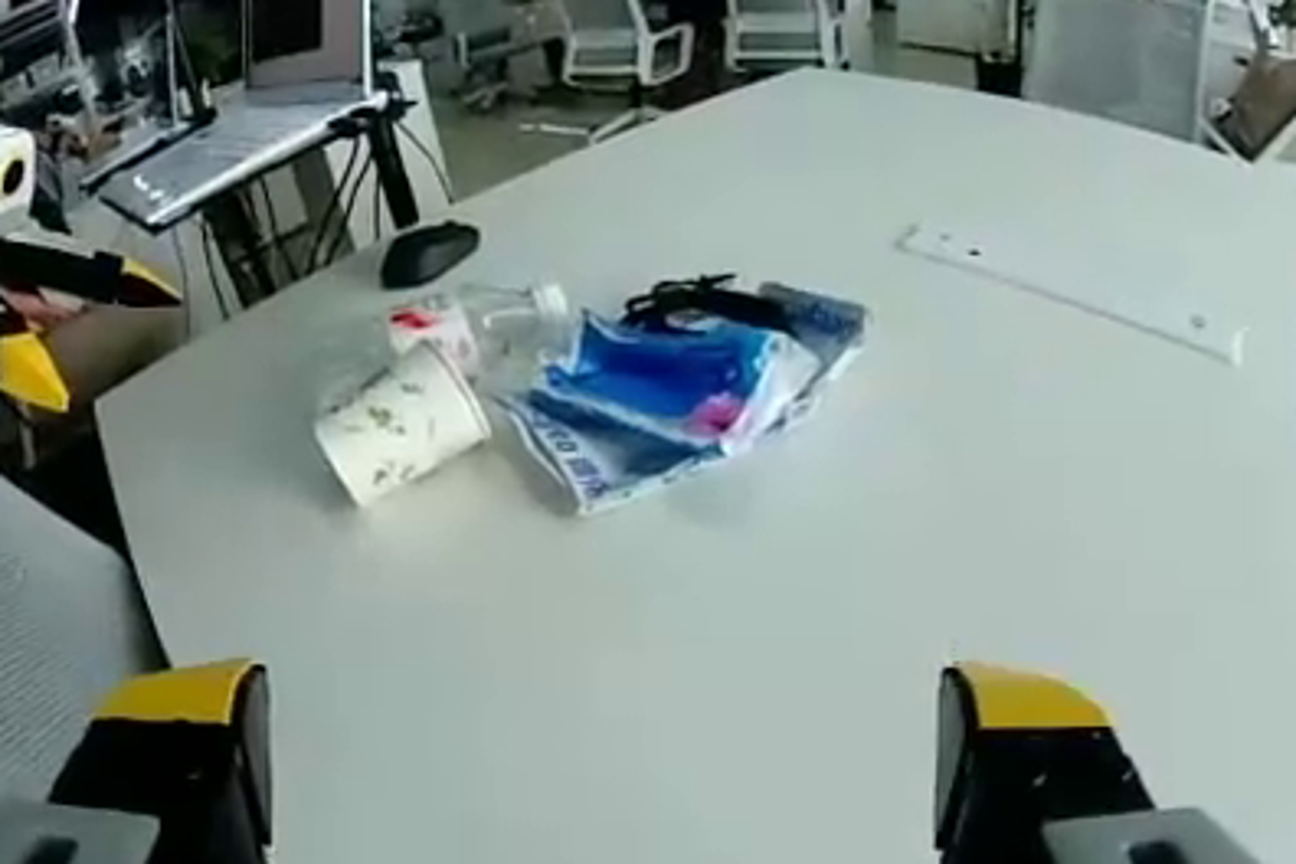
(1) width check, the paper cup at pixel <414, 417> vs 0.031 m: is it wider
Solution: Yes
(2) distance from the paper cup at pixel <414, 417> to the black mouse at pixel <423, 253> in m? Leave out the unit.
Solution: 0.275
(3) What is the length of the paper cup at pixel <414, 417> at its widest or tallest, whichever is longer in m? Leave out the unit.
Solution: 0.082
